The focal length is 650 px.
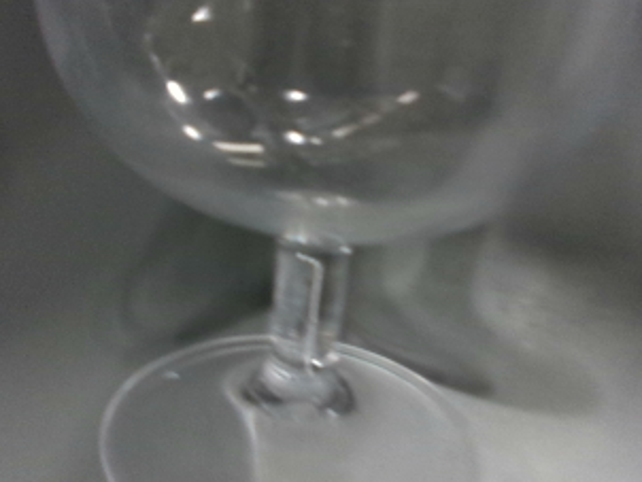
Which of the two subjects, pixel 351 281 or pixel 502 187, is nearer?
pixel 502 187

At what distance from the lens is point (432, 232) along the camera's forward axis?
0.131m

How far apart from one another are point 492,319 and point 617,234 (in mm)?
29

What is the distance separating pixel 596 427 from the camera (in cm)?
12.1

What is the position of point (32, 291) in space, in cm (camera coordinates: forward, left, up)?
(11.3, 4.9, -0.9)

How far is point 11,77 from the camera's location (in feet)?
0.340

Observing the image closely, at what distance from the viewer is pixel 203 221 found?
14.0cm

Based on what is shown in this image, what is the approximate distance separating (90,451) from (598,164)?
108mm

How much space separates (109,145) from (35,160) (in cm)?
1.4

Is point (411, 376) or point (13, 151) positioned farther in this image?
point (411, 376)

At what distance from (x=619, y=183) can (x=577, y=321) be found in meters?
0.027

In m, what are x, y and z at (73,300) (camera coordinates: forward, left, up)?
(0.119, 0.045, -0.011)

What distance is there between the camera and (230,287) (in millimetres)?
150

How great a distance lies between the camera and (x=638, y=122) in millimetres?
112

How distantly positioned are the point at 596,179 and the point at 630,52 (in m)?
0.022

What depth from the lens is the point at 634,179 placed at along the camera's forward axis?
11.3cm

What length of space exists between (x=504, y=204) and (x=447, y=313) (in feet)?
0.085

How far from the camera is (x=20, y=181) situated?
0.353 feet

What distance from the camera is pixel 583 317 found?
0.394ft

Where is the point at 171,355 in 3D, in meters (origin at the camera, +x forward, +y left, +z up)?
(0.138, 0.032, -0.024)

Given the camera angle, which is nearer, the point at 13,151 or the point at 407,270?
the point at 13,151
